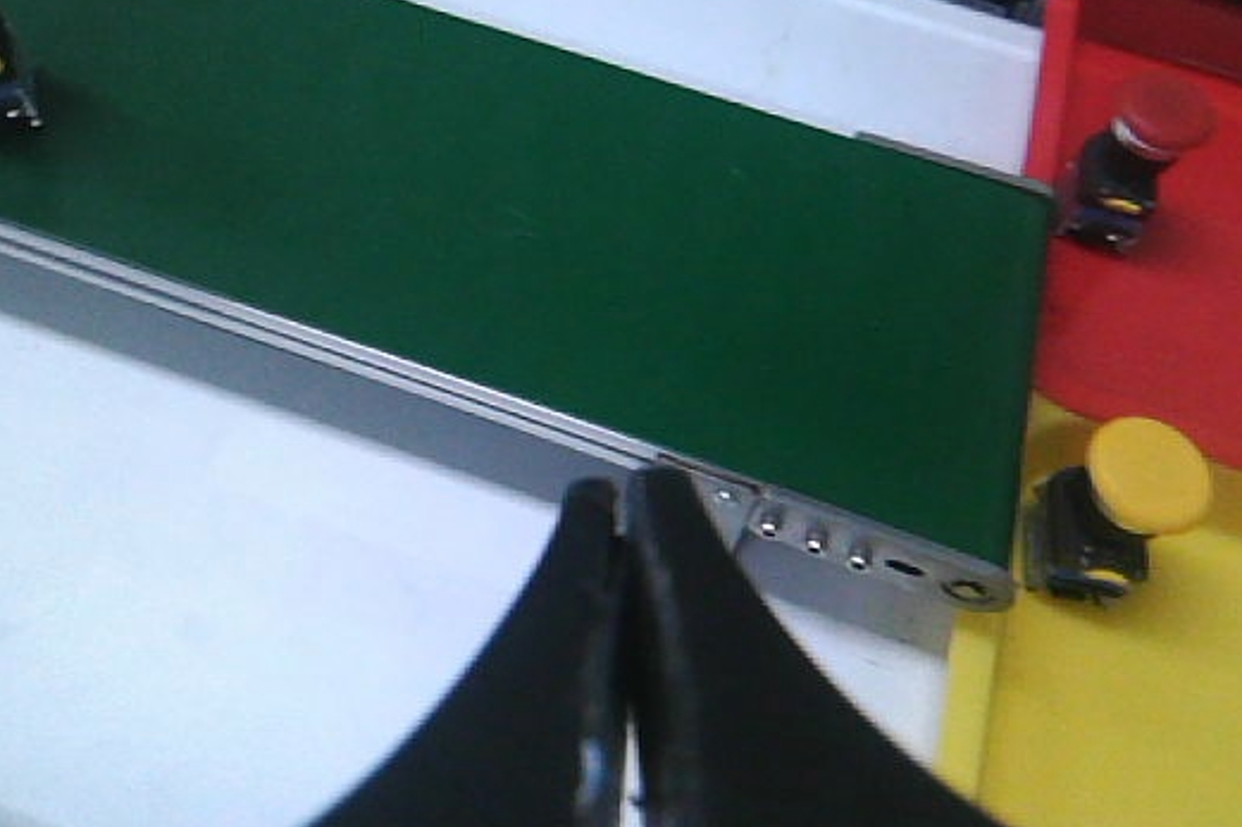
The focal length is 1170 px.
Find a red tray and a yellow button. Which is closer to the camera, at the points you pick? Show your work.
Red tray: pixel (1238, 327), depth ≈ 48.9 cm
Yellow button: pixel (1147, 470), depth ≈ 36.5 cm
Depths: 36.5 < 48.9
Answer: yellow button
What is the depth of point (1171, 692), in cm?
40.0
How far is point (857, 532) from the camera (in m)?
0.354
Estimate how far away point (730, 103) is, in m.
0.445
